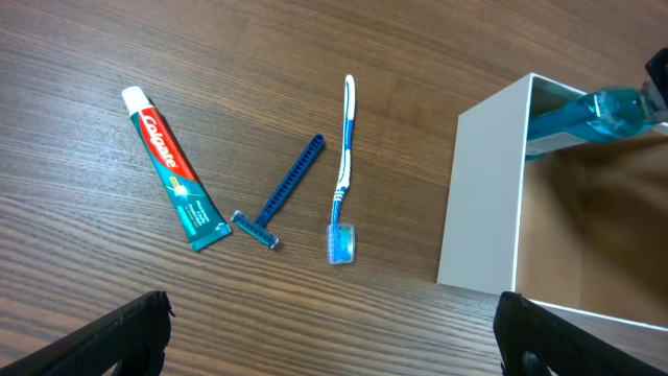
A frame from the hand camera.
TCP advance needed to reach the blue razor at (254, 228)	17.8 centimeters
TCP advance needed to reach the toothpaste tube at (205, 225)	17.1 centimeters
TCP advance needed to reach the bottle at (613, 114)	17.2 centimeters
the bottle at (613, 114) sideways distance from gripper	right by 20.3 centimeters
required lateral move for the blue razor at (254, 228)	left
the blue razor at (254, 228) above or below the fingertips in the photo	above
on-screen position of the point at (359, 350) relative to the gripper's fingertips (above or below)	below
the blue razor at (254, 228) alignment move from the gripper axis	left by 6.9 centimeters / down by 8.8 centimeters
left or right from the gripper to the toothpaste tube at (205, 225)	left
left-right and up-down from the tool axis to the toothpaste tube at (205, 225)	left by 10.8 centimeters / down by 8.0 centimeters
